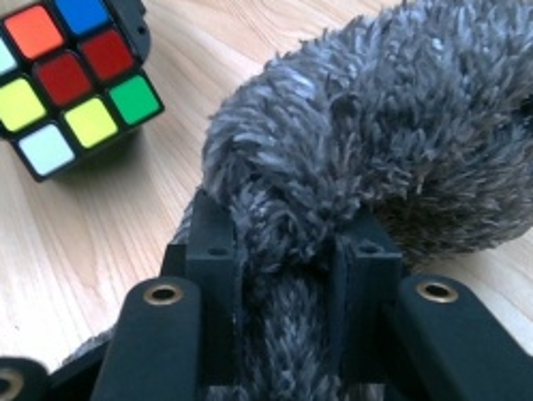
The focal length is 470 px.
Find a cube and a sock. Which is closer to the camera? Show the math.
Cube: pixel (63, 78), depth ≈ 16.7 cm
Sock: pixel (412, 129), depth ≈ 8.0 cm
Depths: 8.0 < 16.7
Answer: sock
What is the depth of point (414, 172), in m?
0.084
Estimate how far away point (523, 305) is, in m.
0.163
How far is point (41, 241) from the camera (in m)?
0.197
